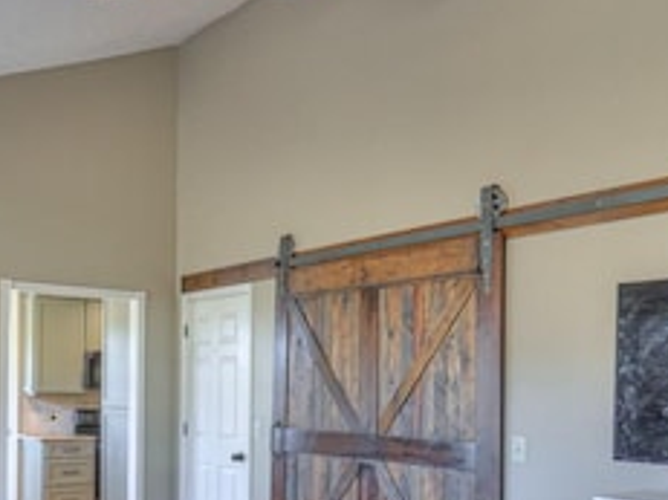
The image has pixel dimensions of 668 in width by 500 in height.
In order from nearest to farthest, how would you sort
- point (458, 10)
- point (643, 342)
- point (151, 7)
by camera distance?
point (643, 342), point (458, 10), point (151, 7)

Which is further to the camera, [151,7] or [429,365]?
[151,7]

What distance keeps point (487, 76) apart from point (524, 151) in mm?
479

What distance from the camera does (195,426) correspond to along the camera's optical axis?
613 cm

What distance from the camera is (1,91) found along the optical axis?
19.1 feet

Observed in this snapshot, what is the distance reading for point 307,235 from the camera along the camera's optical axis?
5324 mm

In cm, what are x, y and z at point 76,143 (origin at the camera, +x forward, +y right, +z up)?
(608, -183, 72)

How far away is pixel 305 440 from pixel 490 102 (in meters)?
2.22

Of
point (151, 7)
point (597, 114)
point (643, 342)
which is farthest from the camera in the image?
point (151, 7)

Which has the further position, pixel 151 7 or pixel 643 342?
pixel 151 7

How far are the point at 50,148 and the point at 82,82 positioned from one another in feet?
1.80

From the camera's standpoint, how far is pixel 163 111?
6560 millimetres

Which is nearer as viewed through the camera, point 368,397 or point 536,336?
point 536,336

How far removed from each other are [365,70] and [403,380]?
5.97 feet

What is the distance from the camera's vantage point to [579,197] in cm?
383

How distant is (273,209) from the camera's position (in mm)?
5621

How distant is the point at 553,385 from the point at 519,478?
474 millimetres

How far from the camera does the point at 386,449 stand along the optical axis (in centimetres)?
455

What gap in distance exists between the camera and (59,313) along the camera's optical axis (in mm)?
8322

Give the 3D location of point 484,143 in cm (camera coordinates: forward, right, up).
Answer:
(433, 73, 50)

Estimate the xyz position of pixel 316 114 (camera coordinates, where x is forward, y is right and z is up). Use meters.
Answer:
(5.42, -0.12, 0.80)

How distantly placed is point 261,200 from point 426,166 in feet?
4.86

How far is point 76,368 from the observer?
8449mm
